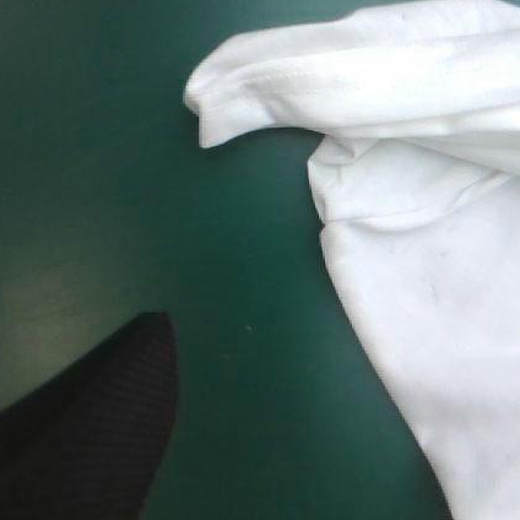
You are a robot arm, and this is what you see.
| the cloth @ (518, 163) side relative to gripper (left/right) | right |
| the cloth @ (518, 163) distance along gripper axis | 5 inches |
